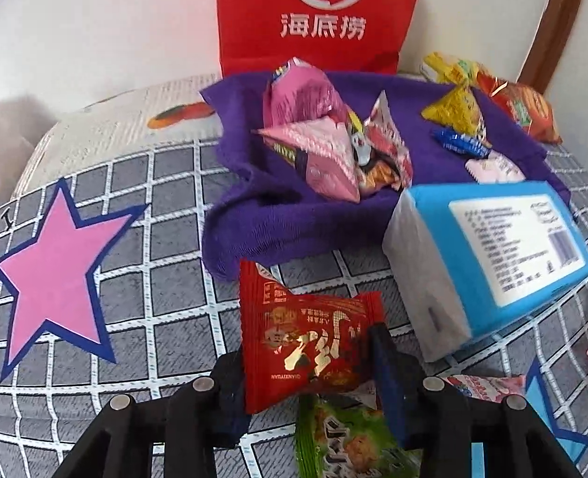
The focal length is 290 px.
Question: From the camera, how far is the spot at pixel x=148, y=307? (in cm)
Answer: It's roughly 15.8 cm from the lens.

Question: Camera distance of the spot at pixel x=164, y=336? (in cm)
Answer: About 14.9 cm from the camera.

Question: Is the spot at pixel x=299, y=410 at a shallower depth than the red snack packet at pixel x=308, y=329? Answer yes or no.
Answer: No.

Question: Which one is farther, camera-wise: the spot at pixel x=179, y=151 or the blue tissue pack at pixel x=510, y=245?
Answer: I'd go with the spot at pixel x=179, y=151.

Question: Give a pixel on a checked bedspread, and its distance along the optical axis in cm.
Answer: x=172, y=193, 21.1 cm

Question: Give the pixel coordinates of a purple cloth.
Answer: x=275, y=221

